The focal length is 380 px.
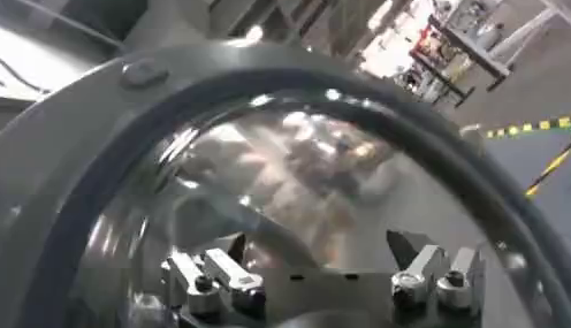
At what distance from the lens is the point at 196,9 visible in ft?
17.00

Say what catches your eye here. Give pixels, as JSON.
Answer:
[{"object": "glass", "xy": [313, 190]}]

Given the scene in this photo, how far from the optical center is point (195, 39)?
16.807ft

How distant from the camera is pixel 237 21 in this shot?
5907mm

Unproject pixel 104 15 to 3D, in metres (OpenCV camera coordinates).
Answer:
(-2.112, -1.735, 4.464)

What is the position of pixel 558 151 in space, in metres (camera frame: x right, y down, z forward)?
(1.155, -0.053, 1.540)

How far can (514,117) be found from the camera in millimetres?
2461

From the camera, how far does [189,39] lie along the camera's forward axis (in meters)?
5.03

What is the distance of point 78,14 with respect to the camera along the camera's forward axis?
4.21 metres

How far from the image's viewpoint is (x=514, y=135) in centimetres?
220.2

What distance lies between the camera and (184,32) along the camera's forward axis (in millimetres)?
4877

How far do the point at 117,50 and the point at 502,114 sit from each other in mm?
4476
